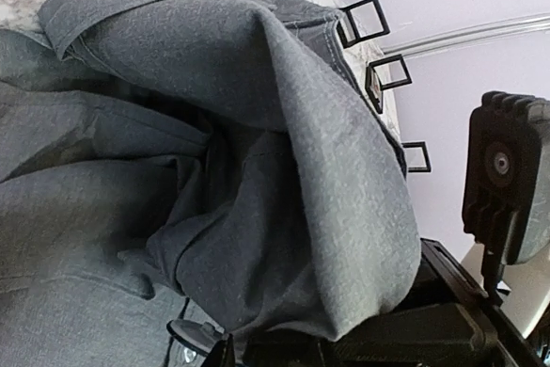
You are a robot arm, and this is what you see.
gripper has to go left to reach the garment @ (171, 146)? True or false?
True.
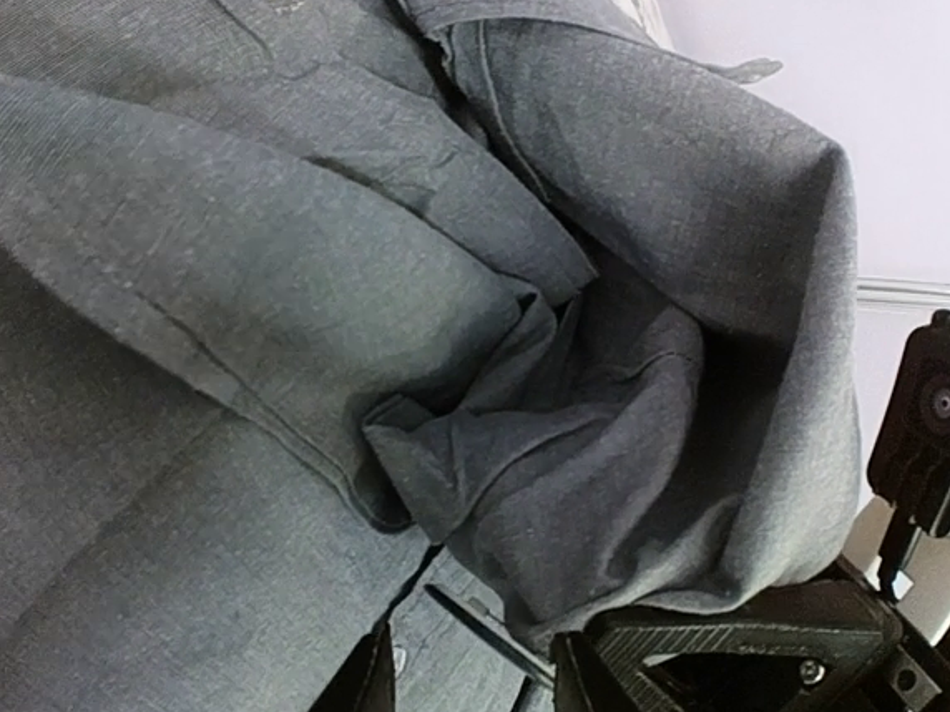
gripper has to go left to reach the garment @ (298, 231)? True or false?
True.
